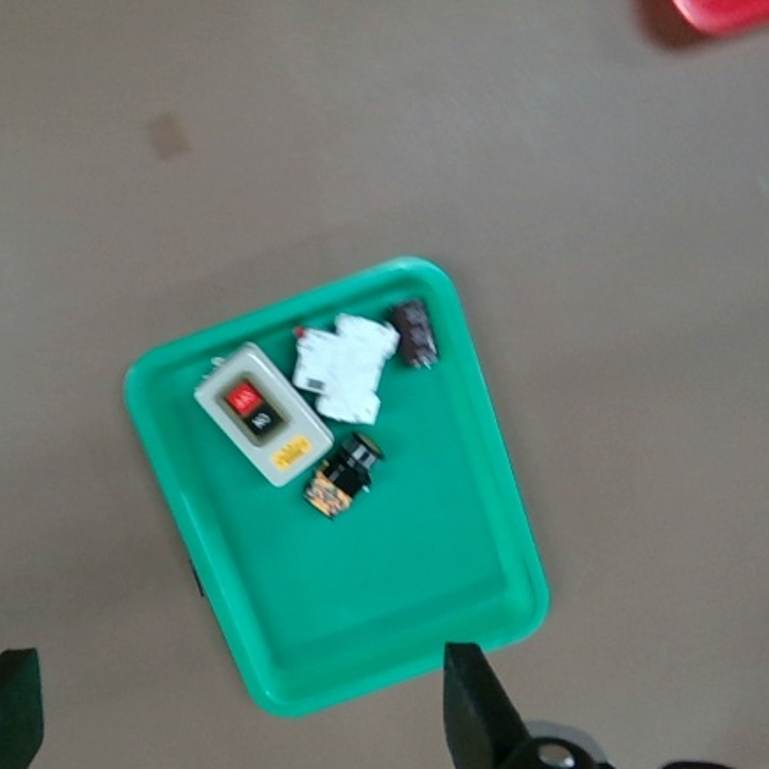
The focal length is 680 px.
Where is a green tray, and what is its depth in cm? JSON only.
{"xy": [424, 588], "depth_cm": 58.6}
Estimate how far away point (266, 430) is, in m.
0.504
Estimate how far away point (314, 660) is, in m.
0.594
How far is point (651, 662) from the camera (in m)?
0.609
